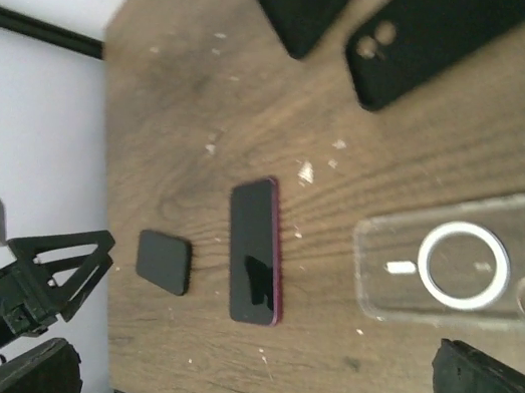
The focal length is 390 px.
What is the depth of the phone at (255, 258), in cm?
39.8
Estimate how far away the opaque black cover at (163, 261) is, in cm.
54.3
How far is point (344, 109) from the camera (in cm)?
33.3
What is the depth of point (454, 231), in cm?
26.1
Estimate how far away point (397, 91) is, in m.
0.293
